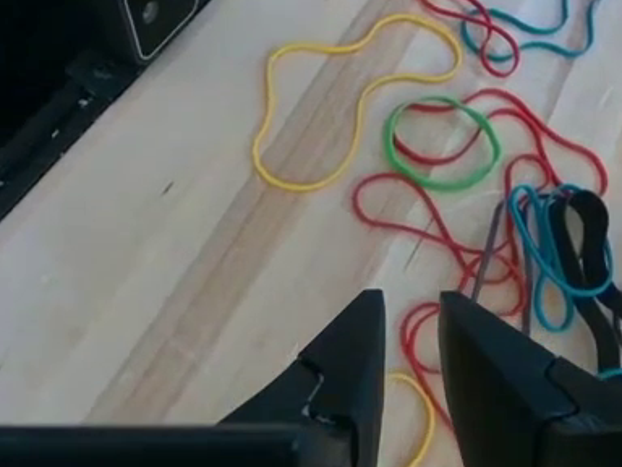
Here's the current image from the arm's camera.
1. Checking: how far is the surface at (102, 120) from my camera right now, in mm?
242mm
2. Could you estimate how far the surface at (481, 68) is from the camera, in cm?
29.0cm
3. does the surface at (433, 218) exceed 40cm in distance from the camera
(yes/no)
No
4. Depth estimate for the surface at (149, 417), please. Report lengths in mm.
208mm
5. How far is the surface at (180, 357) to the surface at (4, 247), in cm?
8.0cm
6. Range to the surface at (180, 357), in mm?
217mm
